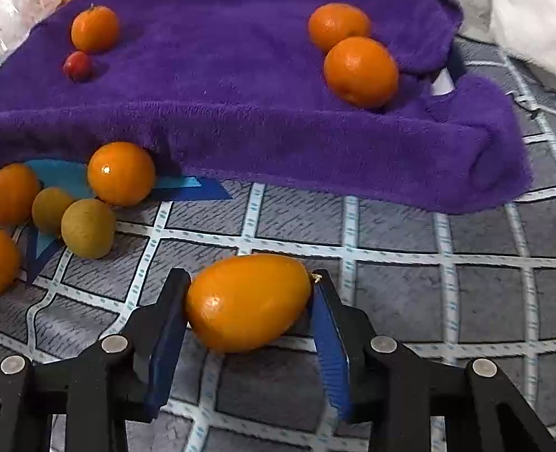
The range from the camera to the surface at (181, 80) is 8.0 inches.
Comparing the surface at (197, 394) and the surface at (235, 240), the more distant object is the surface at (235, 240).
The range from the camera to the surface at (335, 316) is 3.7 inches.
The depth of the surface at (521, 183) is 5.8 inches.
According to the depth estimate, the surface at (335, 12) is 7.5 inches from the camera.
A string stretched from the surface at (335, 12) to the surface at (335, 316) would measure 7.4 inches.
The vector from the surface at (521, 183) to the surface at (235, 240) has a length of 5.7 inches.
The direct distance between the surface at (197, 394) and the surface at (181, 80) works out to 7.1 inches.
